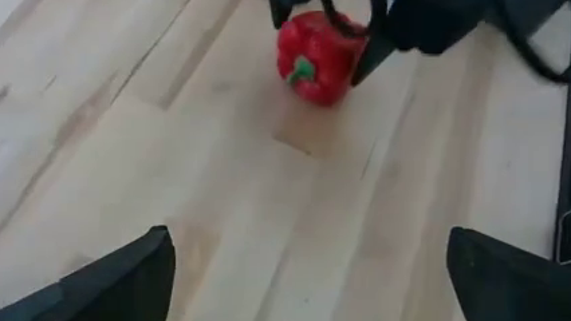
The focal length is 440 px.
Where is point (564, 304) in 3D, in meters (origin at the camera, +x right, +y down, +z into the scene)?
(0.044, 0.023, 0.069)

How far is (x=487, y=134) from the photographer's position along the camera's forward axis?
38.2 cm

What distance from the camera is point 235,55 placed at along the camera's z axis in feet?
1.294

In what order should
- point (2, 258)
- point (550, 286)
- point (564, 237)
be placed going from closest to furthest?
point (550, 286) → point (2, 258) → point (564, 237)

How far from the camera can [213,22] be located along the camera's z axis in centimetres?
41.1

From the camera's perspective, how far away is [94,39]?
38.5cm

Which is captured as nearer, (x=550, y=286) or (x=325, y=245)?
(x=550, y=286)

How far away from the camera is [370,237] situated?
0.324 meters

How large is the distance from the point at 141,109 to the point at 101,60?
6.4cm

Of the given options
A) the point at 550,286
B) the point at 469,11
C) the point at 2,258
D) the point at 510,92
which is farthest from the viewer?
the point at 510,92

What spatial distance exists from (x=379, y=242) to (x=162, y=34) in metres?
0.265

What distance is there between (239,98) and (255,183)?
0.082m

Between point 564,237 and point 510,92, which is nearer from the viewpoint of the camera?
point 564,237

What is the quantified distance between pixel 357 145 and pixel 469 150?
98 mm

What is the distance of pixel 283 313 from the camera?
11.43 inches

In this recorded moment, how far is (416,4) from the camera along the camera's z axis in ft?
0.820

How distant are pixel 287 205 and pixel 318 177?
0.035 m

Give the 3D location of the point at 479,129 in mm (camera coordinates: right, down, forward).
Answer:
(169, -27, 383)

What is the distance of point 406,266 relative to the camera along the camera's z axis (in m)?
0.316

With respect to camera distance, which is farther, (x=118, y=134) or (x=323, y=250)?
(x=118, y=134)

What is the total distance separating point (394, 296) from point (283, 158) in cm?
13.2

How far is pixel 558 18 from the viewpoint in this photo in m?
0.469

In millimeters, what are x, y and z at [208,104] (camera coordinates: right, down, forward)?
(-65, -47, 365)
